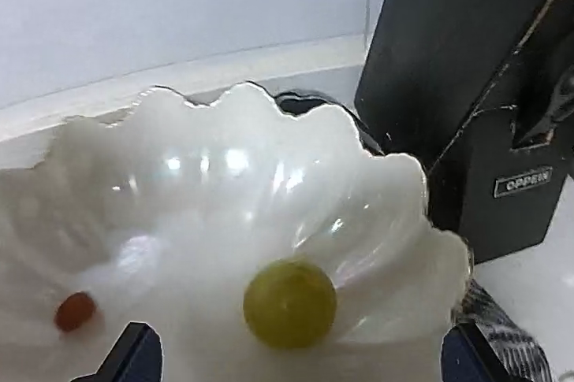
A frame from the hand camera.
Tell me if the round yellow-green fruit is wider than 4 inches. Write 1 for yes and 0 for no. 0
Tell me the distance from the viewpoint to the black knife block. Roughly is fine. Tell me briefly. That's 8 inches.
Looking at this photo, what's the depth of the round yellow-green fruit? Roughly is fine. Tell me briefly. I'd say 9 inches.
